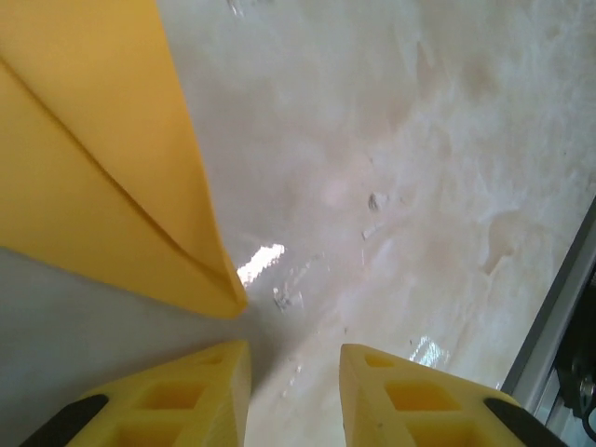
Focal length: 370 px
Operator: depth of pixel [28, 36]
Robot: 0.063 m
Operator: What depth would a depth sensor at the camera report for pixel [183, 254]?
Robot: 0.082 m
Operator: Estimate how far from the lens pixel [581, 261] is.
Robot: 0.272 m
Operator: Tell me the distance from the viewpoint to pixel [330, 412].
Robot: 0.116 m
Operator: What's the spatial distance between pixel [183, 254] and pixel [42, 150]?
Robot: 0.033 m
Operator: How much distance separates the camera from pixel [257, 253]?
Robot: 0.096 m
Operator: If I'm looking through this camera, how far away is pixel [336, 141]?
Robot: 0.110 m
